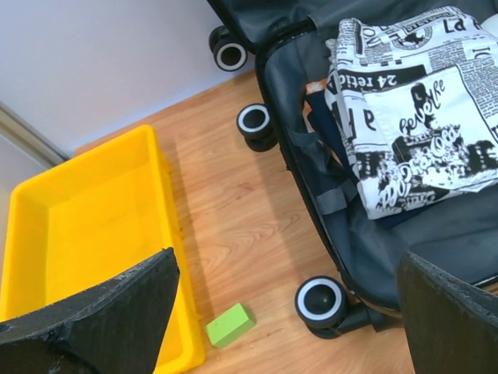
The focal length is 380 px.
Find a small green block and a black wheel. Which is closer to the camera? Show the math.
Small green block: pixel (232, 323), depth ≈ 42.3 cm
Black wheel: pixel (320, 301), depth ≈ 38.2 cm
Compare the depths: 38.2 < 42.3
Closer to the camera: black wheel
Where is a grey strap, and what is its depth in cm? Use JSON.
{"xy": [333, 200], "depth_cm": 38.0}
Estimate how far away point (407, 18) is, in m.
0.508
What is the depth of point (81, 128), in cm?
67.4
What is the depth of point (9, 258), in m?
0.512
